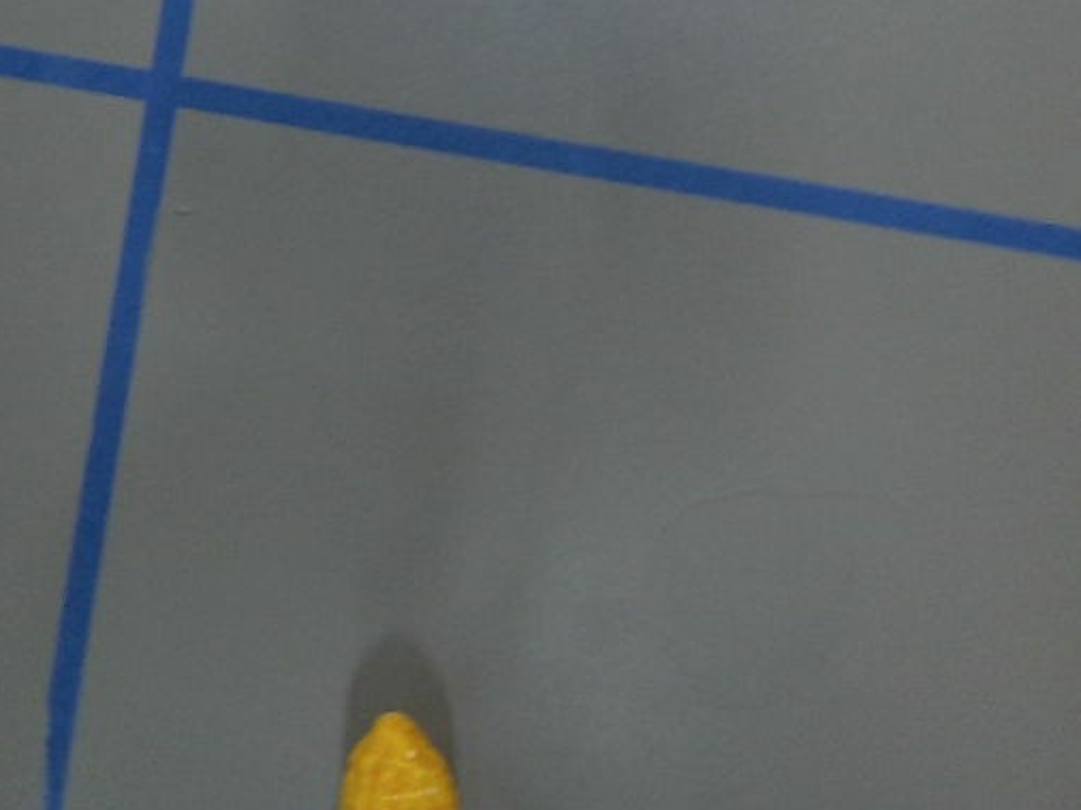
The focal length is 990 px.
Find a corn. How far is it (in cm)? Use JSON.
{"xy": [398, 770], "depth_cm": 28.9}
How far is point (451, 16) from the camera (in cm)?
30.9
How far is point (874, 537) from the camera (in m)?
0.306
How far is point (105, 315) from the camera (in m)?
0.312
